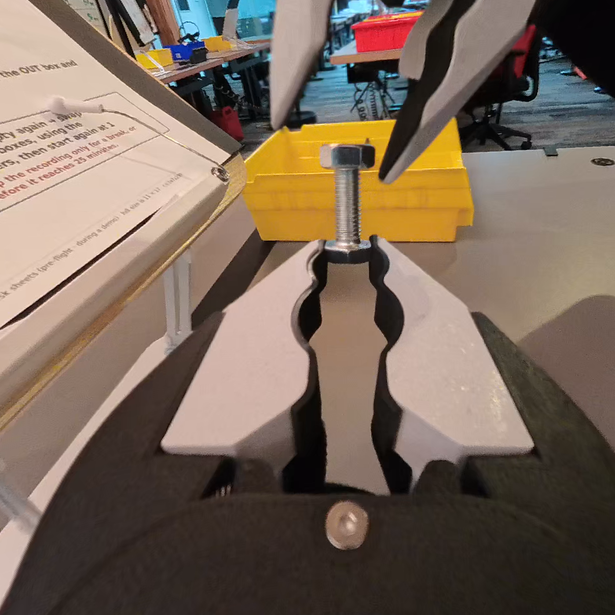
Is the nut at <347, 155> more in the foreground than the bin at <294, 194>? Yep
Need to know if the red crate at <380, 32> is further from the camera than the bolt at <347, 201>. Yep
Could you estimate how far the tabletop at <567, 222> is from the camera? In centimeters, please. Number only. 42.1
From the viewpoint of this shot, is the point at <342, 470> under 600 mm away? Yep
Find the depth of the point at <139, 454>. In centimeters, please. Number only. 6.8
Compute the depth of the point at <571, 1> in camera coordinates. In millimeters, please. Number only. 171
